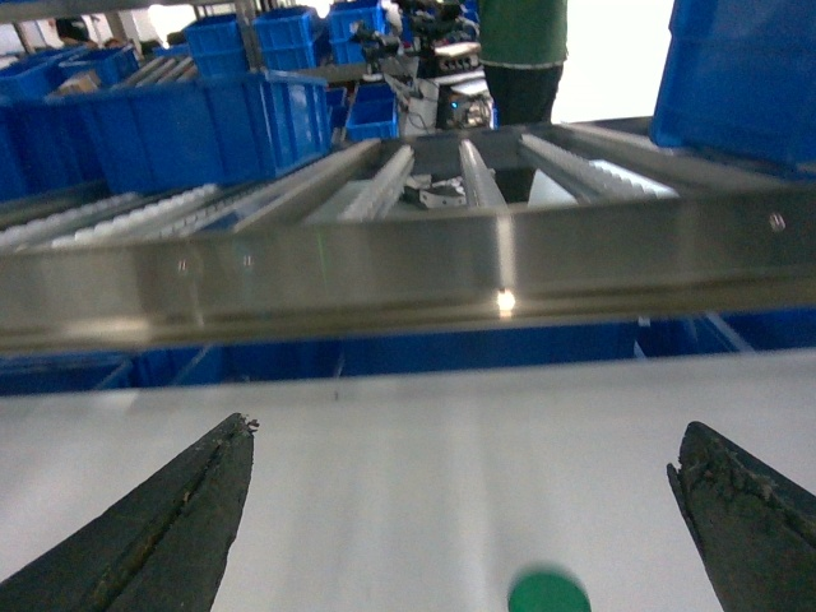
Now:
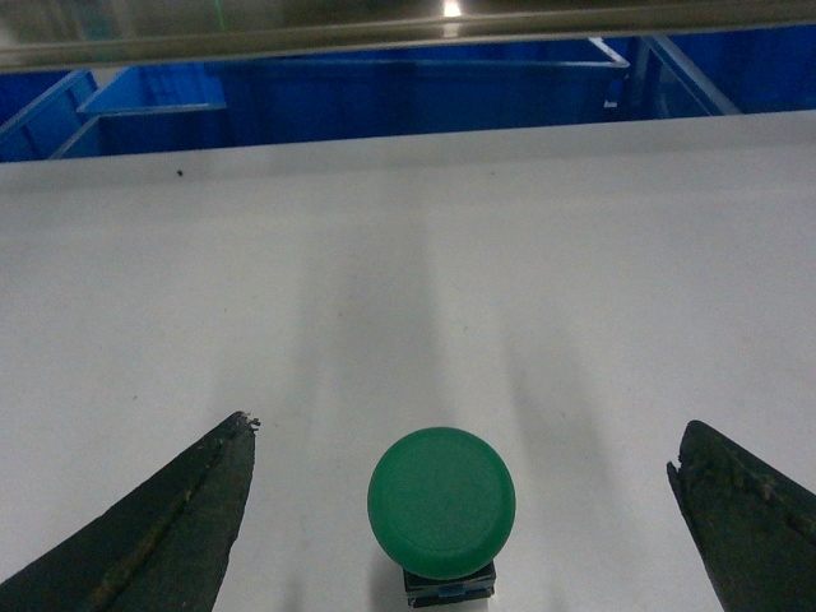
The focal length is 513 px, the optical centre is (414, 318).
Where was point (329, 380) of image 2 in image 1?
[453, 555]
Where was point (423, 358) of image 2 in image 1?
[518, 541]
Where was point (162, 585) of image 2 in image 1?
on the gripper
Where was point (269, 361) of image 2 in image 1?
[409, 539]
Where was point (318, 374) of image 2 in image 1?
[444, 549]
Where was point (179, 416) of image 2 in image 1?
[349, 577]
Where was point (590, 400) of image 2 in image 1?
[643, 577]
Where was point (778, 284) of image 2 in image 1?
hidden
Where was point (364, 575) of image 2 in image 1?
out of view
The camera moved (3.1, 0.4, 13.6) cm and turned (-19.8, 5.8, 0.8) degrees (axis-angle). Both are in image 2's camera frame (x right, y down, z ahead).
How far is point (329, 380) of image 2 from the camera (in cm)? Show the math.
Match in image 1: (453, 555)
Lens distortion: small
With the camera's turn undone = (453, 555) rotated by (19.8, -5.8, -0.8) degrees = (401, 362)
Disparity in x = 401 - 329 = 72 px
Pixels from centre = 401 - 414 = -13 px
Depth = (focal length * move right - pixels from centre * move ahead) / disparity = (513 * 3.1 - (-13) * 13.6) / 72 = (1590.3 - (-176.8)) / 72 = 1767.1 / 72 = 24.5 cm
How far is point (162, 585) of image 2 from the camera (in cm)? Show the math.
Match in image 1: it moves with the camera, so can't triangulate
Estimated depth ≈ 7.0 cm
